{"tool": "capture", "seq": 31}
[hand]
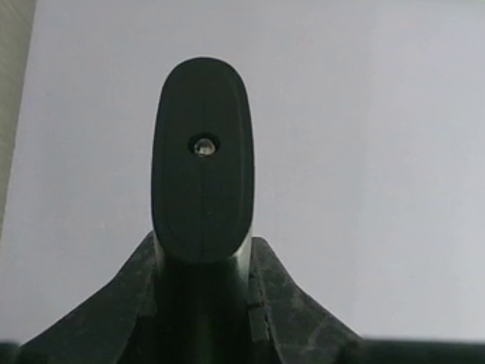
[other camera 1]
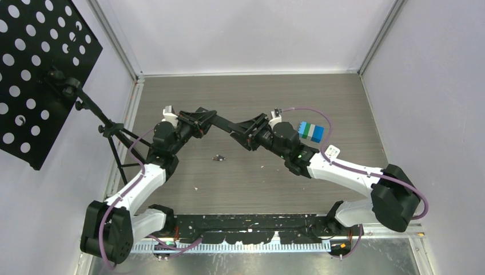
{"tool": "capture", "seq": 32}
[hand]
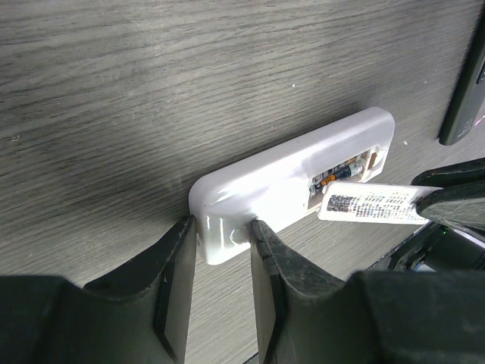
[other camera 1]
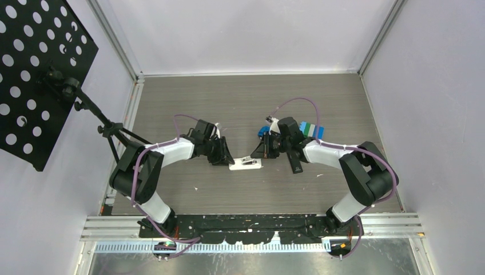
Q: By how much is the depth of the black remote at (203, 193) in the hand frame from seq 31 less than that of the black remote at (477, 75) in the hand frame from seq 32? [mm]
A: 172 millimetres
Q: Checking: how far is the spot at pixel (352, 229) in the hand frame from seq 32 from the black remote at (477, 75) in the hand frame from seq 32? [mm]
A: 154 millimetres
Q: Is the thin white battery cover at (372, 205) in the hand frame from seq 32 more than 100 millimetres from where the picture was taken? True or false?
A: true
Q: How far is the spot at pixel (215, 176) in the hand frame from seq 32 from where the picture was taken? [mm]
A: 140 millimetres
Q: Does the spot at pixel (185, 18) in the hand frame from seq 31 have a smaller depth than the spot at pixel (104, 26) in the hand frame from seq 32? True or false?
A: false
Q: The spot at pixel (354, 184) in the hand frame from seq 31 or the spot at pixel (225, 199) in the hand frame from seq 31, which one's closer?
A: the spot at pixel (225, 199) in the hand frame from seq 31
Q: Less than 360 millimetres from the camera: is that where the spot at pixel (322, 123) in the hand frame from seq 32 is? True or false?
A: true
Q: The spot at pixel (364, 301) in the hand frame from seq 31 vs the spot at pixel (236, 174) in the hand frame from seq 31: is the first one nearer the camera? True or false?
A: false
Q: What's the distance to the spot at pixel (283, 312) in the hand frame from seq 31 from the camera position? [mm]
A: 91 millimetres
